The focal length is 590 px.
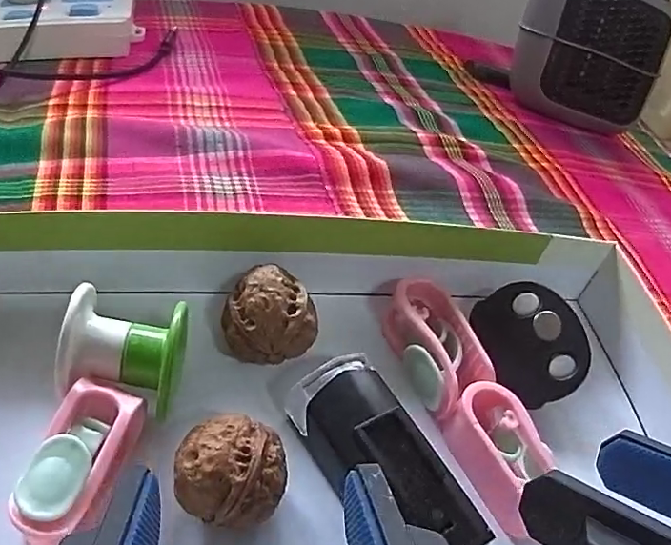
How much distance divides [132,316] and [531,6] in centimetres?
34.8

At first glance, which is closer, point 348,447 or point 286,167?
point 348,447

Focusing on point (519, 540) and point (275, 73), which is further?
point (275, 73)

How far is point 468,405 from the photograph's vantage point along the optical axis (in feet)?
0.56

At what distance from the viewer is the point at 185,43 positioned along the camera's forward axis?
358mm

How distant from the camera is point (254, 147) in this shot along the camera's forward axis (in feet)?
0.88

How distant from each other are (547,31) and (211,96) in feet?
0.78

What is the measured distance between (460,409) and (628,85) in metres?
0.34

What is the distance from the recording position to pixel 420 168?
0.951ft

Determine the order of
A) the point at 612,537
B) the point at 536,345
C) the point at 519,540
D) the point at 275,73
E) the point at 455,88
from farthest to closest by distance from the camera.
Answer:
1. the point at 455,88
2. the point at 275,73
3. the point at 536,345
4. the point at 519,540
5. the point at 612,537

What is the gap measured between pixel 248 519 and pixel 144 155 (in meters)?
0.18

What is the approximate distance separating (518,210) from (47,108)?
247mm

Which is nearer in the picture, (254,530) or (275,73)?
(254,530)

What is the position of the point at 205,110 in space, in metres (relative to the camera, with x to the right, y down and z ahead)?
(-0.066, -0.086, 0.295)

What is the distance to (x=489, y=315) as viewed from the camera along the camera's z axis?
0.21 m

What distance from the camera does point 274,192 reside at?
0.830 feet

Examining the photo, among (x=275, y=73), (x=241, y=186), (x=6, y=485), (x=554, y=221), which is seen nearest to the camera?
(x=6, y=485)

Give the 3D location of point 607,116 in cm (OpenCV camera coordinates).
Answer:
(20.9, -12.1, 40.5)

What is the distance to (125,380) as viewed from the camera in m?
0.15

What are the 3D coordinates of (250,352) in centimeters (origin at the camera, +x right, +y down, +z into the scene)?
(-2.5, 2.4, 17.2)

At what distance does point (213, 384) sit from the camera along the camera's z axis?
173mm

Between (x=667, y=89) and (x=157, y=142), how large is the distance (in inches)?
25.52

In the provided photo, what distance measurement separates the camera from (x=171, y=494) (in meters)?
0.14
